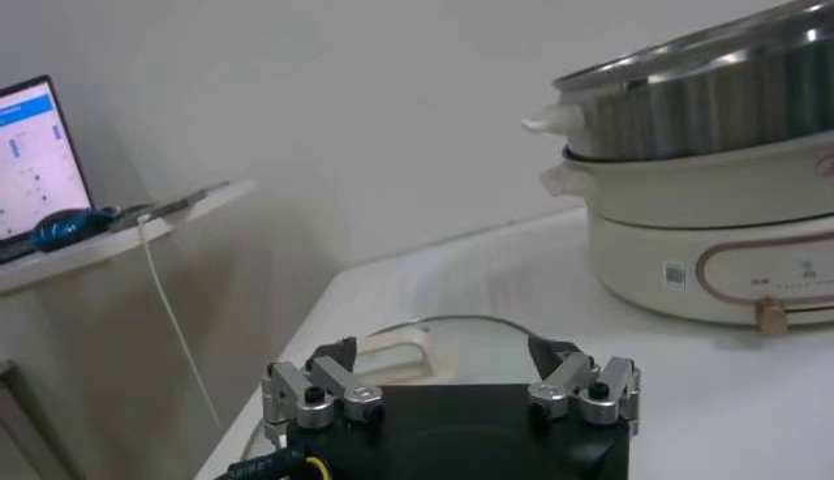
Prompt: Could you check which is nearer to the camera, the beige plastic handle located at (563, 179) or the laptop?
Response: the beige plastic handle

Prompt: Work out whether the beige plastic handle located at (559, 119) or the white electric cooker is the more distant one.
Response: the beige plastic handle

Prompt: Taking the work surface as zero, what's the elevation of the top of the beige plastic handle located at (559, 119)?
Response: around 197 mm

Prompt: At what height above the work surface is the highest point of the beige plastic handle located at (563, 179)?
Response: around 139 mm

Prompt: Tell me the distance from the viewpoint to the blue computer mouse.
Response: around 464 mm

